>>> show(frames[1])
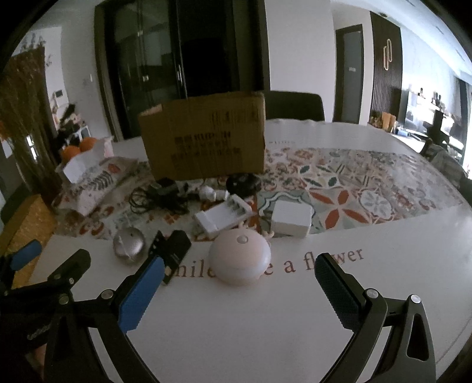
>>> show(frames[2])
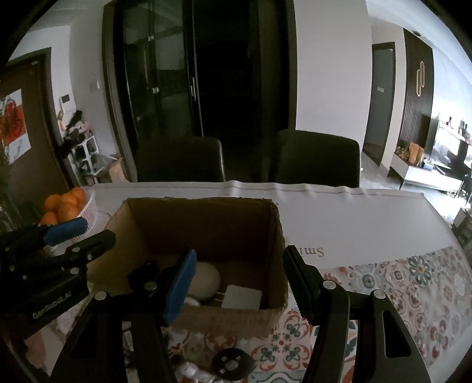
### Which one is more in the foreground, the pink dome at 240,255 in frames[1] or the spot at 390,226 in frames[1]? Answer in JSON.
{"estimate": "pink dome at 240,255 in frames[1]"}

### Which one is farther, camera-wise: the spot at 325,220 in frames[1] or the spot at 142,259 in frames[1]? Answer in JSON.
{"estimate": "spot at 325,220 in frames[1]"}

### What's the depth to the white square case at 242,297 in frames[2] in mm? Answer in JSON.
{"estimate_mm": 246}

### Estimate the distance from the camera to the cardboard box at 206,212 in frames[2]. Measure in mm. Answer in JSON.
{"estimate_mm": 254}

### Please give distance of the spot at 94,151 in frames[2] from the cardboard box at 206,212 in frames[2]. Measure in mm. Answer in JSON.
{"estimate_mm": 1896}

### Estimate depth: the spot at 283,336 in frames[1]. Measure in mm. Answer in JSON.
{"estimate_mm": 141}

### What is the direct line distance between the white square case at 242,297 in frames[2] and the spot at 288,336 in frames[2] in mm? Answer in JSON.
{"estimate_mm": 100}

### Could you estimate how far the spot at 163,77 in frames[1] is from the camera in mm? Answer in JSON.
{"estimate_mm": 1244}

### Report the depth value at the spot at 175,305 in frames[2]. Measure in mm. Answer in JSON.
{"estimate_mm": 72}

